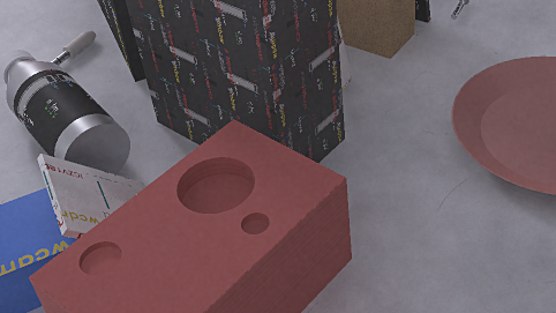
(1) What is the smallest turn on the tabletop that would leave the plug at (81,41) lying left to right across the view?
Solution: 59°
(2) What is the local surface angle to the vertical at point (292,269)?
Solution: 0°
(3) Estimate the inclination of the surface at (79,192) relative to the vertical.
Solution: 45°
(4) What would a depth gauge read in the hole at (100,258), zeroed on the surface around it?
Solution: 0.4 centimeters
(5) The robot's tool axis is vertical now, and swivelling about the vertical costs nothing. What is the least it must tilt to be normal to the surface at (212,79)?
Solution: 90°
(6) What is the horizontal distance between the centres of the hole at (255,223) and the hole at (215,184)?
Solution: 4.0 centimeters
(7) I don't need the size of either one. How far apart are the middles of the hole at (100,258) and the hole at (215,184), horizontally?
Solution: 7.5 centimeters
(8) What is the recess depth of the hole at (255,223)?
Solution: 0.5 centimeters
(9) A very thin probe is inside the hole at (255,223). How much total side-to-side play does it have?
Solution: 1.6 centimeters
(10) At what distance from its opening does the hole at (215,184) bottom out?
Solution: 1.4 centimeters
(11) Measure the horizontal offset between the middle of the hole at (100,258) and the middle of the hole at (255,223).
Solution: 8.3 centimeters
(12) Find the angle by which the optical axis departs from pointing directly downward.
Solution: 47°
